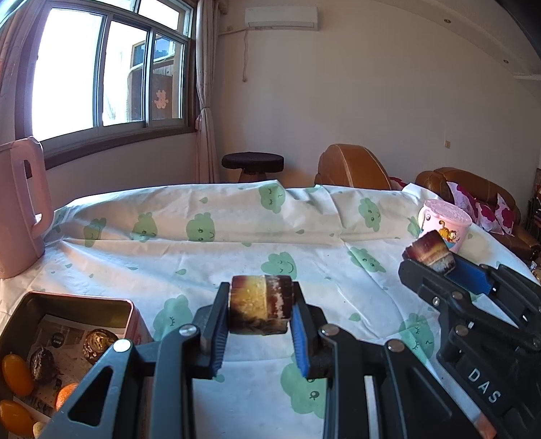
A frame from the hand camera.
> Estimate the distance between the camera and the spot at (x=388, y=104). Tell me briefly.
About 6.3 feet from the camera.
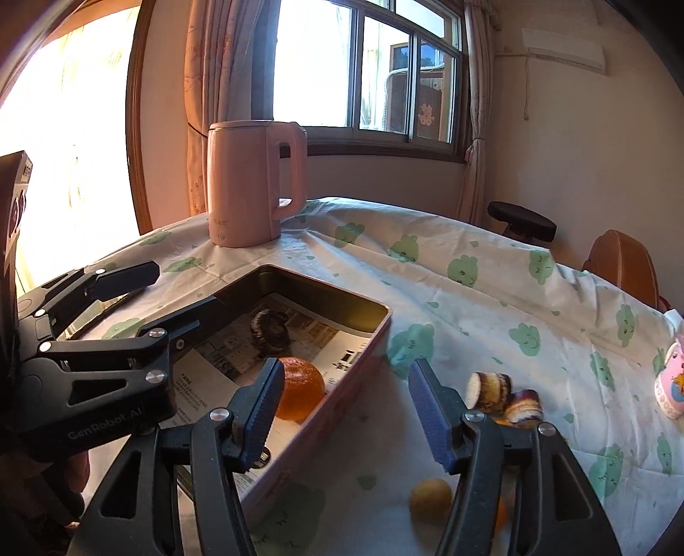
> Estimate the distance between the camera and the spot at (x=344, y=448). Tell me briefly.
About 0.5 feet from the camera.
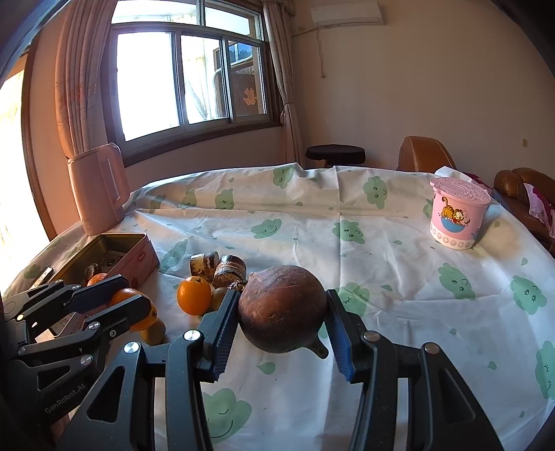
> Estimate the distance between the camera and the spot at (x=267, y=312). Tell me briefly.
About 0.3 feet from the camera.
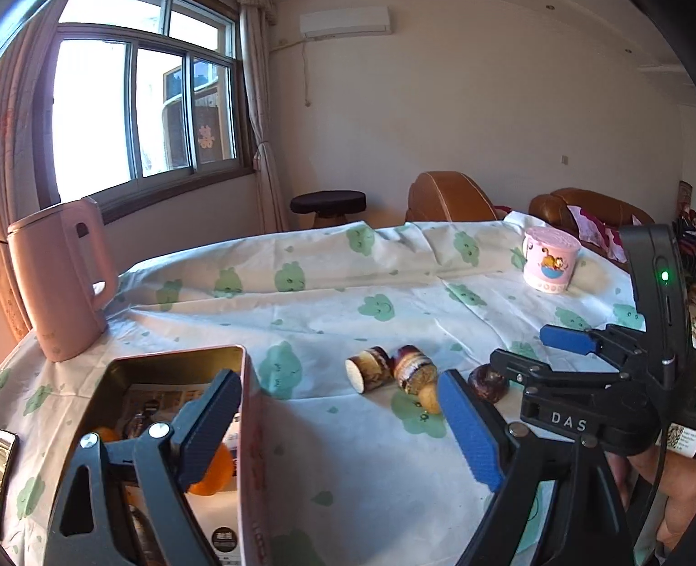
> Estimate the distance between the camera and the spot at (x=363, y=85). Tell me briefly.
About 6.5 feet from the camera.
